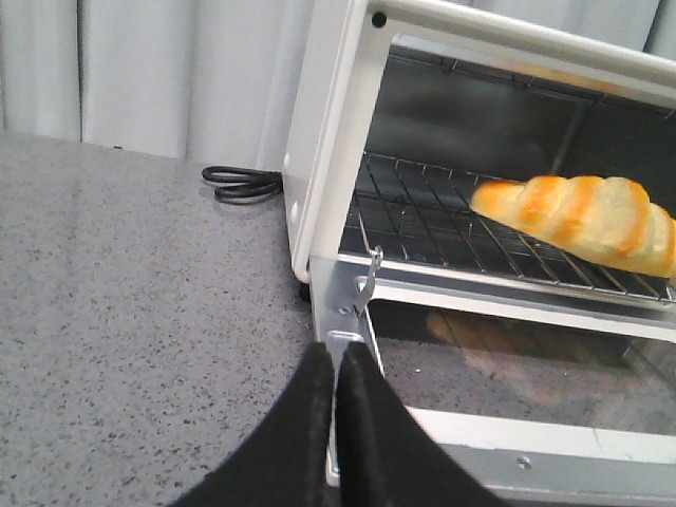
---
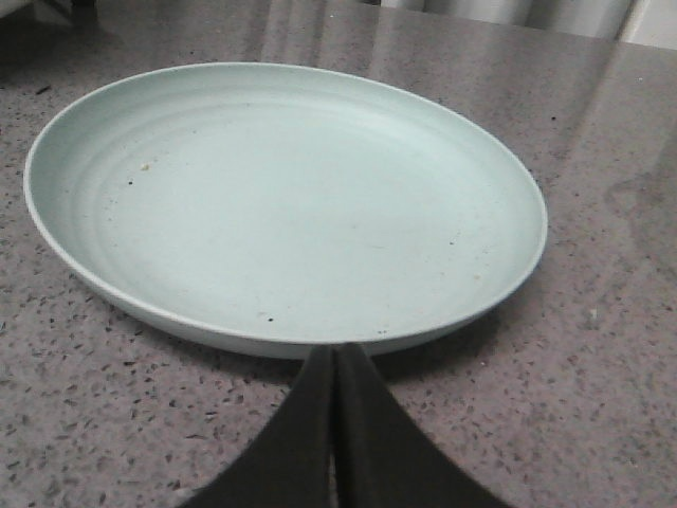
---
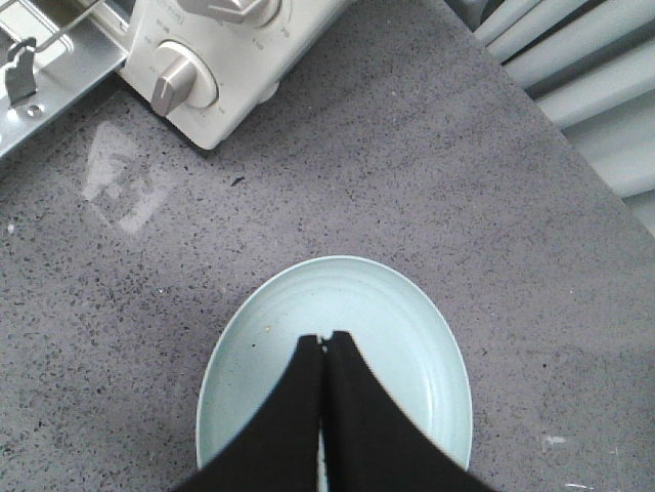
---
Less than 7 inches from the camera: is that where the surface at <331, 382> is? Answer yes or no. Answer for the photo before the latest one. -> Yes.
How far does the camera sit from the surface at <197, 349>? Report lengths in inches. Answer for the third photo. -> 12.1
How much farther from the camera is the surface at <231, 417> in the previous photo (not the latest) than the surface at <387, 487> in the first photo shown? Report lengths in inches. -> 3.4
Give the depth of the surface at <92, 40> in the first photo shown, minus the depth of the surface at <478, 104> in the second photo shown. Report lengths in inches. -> 6.0
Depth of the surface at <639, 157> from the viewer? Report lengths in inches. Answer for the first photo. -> 18.0
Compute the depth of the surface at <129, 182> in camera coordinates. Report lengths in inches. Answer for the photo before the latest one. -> 8.8
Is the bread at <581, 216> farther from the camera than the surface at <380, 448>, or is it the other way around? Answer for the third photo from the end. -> bread at <581, 216>
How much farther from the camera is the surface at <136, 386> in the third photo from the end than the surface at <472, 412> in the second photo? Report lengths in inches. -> 3.8
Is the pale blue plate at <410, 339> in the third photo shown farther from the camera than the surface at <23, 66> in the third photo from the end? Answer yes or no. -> No.
